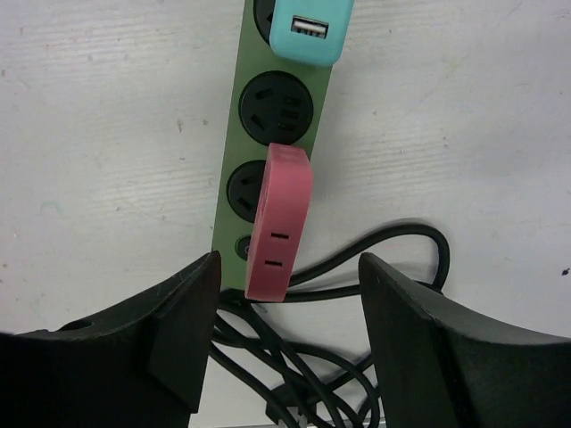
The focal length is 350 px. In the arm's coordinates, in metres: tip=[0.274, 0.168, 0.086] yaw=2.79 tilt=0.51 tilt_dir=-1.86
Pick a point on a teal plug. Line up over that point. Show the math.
Teal plug: at (308, 31)
Where the gripper would land: (289, 261)
Offset right in the picture ≈ 0.006 m
Offset up in the picture ≈ 0.090 m
Picture right, in the arm's axes = (cos(yaw), sin(yaw)) = (cos(2.79), sin(2.79)) = (-0.939, 0.344)
Picture up, in the arm's axes = (-sin(yaw), cos(yaw)) = (-0.344, -0.939)
Move = offset right × picture right + offset up × picture up = 0.006 × (-0.939, 0.344) + 0.090 × (-0.344, -0.939) = (-0.037, -0.082) m
New position = tip + move = (0.274, 0.168) + (-0.037, -0.082) = (0.237, 0.086) m
Distance to move = √((-0.037)² + (-0.082)²) = 0.090 m
Lined up already (within 0.02 m)? 0.090 ≥ 0.02, so no
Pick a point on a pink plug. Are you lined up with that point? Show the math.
Pink plug: at (278, 223)
Where the gripper would land: (289, 261)
Offset right in the picture ≈ -0.005 m
Offset up in the picture ≈ 0.019 m
Picture right, in the arm's axes = (cos(yaw), sin(yaw)) = (cos(2.79), sin(2.79)) = (-0.939, 0.344)
Picture up, in the arm's axes = (-sin(yaw), cos(yaw)) = (-0.344, -0.939)
Move = offset right × picture right + offset up × picture up = -0.005 × (-0.939, 0.344) + 0.019 × (-0.344, -0.939) = (-0.002, -0.020) m
New position = tip + move = (0.274, 0.168) + (-0.002, -0.020) = (0.272, 0.148) m
Distance to move = √((-0.002)² + (-0.020)²) = 0.02010 m
Lined up (within 0.02 m)? 0.02010 ≥ 0.02, so no
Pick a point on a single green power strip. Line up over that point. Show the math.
Single green power strip: at (234, 152)
Where the gripper would land: (289, 261)
Offset right in the picture ≈ -0.030 m
Offset up in the picture ≈ 0.039 m
Picture right, in the arm's axes = (cos(yaw), sin(yaw)) = (cos(2.79), sin(2.79)) = (-0.939, 0.344)
Picture up, in the arm's axes = (-sin(yaw), cos(yaw)) = (-0.344, -0.939)
Move = offset right × picture right + offset up × picture up = -0.030 × (-0.939, 0.344) + 0.039 × (-0.344, -0.939) = (0.015, -0.047) m
New position = tip + move = (0.274, 0.168) + (0.015, -0.047) = (0.289, 0.121) m
Distance to move = √(0.015² + (-0.047)²) = 0.049 m
Lined up already (within 0.02 m)? 0.049 ≥ 0.02, so no
